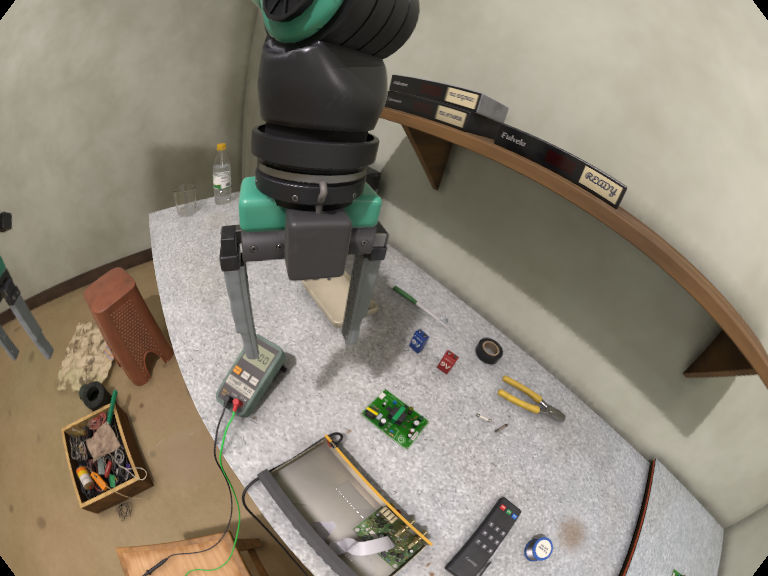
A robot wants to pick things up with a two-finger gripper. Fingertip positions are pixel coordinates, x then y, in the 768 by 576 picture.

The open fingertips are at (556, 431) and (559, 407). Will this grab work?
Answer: No

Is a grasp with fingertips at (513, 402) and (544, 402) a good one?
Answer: No

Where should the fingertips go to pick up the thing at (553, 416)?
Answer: [[529, 419], [536, 391]]

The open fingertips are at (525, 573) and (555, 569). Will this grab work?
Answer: No

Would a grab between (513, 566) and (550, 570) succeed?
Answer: No

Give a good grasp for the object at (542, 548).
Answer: [[534, 566], [535, 533]]

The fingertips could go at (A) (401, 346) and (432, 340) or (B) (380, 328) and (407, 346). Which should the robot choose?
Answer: A

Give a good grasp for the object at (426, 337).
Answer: [[405, 339], [429, 348]]

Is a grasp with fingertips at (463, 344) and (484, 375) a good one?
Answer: No

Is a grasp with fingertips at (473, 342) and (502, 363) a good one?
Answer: Yes

